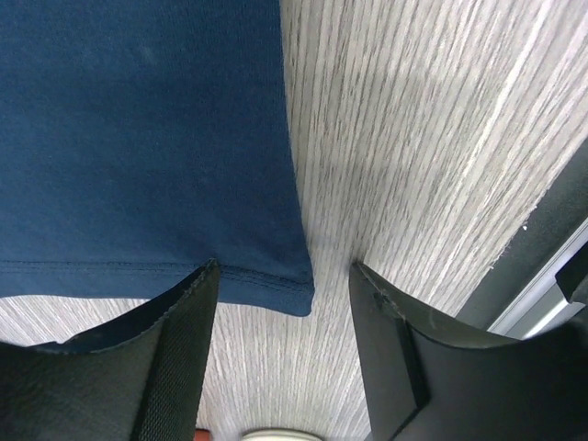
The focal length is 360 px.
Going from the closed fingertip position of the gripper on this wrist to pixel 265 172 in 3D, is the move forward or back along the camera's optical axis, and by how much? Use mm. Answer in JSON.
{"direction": "back", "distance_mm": 33}

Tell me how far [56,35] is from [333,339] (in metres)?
0.170

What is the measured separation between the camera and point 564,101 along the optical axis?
96mm

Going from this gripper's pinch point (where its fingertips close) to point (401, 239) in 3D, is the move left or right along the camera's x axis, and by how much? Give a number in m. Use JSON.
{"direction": "right", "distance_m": 0.044}

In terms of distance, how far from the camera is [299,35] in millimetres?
89

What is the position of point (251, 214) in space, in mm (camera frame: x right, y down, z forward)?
(-15, -3, 128)

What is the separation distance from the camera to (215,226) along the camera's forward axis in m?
0.135

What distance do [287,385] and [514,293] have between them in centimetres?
14.8

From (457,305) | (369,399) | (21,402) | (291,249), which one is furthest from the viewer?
(457,305)

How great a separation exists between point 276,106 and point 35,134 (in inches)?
3.00

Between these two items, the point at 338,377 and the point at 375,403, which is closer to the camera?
the point at 375,403

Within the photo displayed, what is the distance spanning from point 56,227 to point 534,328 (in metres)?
0.222

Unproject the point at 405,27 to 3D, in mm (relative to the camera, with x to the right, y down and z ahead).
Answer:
(27, -47, 86)

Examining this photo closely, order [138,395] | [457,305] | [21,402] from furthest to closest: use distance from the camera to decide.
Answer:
[457,305] > [138,395] > [21,402]

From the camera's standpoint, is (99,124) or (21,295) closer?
(99,124)

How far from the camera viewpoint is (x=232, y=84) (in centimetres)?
9.7

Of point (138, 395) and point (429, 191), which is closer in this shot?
point (138, 395)

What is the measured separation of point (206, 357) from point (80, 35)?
0.338 feet

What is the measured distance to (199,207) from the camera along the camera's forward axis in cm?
12.9

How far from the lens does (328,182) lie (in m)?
0.120

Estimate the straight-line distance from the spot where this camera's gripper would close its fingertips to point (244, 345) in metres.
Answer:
0.079

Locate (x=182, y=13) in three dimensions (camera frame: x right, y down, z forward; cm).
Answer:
(-2.7, -5.0, 8.5)

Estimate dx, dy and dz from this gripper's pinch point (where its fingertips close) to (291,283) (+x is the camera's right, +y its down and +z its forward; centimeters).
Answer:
(0.2, 0.8, 0.6)

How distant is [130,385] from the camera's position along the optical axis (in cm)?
6.4

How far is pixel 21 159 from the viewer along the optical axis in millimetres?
118

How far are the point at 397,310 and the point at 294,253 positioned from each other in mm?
57

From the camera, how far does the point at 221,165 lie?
116mm
